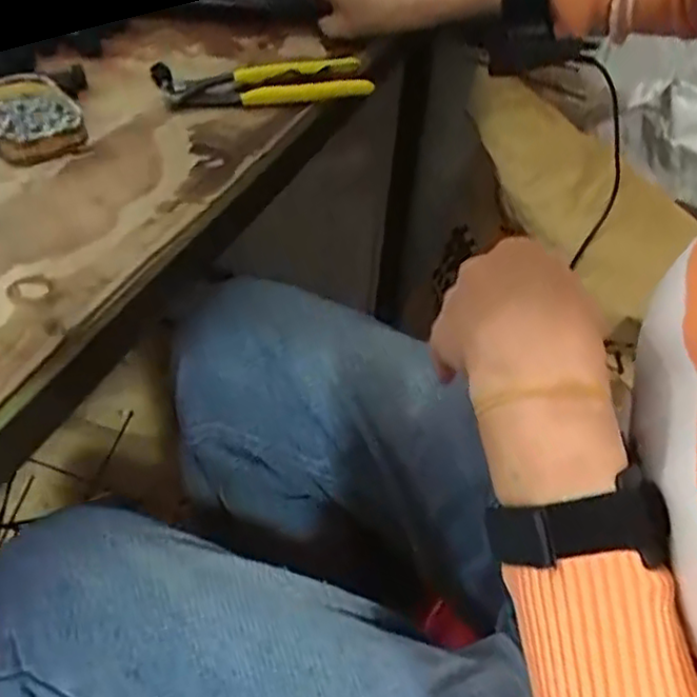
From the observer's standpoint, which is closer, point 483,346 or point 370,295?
point 483,346

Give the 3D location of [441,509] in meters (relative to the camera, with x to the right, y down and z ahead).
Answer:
(0.067, 0.115, 0.505)

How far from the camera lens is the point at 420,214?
1.09 metres

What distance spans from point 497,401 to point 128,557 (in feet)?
0.77

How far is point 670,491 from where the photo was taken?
0.26 metres

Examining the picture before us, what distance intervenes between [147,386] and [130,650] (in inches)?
36.18

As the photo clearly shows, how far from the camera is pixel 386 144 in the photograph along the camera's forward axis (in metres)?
1.02

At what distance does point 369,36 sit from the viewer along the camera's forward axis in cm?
67.3

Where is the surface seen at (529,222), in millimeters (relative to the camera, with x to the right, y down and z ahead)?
(166, -115, 646)

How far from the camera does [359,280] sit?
117.5 cm

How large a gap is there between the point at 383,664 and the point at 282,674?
59 millimetres

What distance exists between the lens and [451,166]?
1061 mm

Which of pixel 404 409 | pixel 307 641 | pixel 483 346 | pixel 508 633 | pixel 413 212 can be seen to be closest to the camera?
pixel 483 346

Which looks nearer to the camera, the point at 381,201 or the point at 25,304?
the point at 25,304

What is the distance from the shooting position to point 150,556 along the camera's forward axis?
1.286ft

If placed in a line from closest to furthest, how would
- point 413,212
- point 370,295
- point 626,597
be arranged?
point 626,597, point 413,212, point 370,295

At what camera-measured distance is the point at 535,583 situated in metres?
0.26

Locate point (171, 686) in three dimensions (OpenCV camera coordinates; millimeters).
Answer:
(-90, 173, 359)

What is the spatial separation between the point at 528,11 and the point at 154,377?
0.90 metres

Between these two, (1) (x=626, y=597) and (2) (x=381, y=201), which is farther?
(2) (x=381, y=201)

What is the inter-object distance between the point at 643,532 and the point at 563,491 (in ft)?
0.10

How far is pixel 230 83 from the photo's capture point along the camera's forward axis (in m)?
0.59

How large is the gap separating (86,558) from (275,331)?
0.655ft
